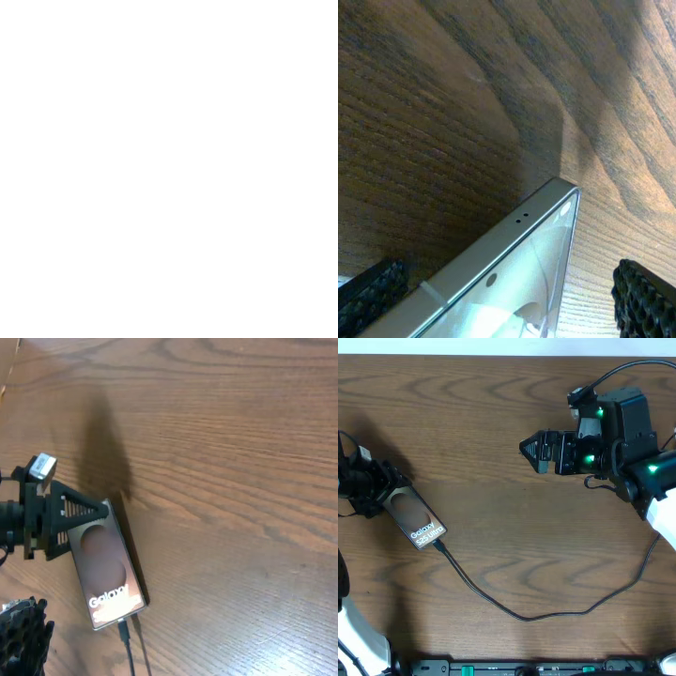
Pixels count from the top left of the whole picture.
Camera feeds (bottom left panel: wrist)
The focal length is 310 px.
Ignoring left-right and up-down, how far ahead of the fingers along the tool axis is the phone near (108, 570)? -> approx. 0.260 m
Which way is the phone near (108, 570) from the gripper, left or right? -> left
